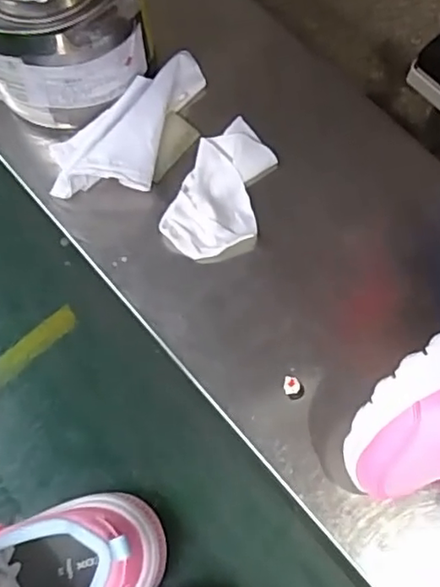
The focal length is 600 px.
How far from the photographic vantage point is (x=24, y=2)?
418 mm

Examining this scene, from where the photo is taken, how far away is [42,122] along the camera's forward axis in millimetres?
502

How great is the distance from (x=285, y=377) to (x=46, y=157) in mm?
266

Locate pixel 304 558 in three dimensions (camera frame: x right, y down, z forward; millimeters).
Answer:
(59, 183, 414)

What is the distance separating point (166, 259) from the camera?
1.528ft

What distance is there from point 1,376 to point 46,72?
0.23 metres

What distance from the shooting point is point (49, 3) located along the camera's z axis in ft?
1.37

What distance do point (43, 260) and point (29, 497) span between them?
7.24 inches

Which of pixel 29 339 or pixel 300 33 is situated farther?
pixel 300 33

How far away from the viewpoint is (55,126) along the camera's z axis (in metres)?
0.50

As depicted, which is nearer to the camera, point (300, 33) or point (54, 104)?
point (54, 104)

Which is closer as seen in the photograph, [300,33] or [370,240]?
[370,240]

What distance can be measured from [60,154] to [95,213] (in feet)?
0.20

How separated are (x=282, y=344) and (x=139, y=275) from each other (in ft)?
0.39

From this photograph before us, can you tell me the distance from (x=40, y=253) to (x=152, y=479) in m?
0.20

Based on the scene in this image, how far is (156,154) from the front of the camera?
48.5 centimetres

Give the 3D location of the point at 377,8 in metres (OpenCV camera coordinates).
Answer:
(0.379, -0.686, 1.436)

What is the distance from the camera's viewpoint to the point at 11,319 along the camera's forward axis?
1.592 ft

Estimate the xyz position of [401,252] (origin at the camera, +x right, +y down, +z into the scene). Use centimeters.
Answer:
(14.5, -3.3, 47.6)

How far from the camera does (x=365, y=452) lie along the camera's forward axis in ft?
1.15

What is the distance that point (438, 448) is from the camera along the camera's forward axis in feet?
1.10
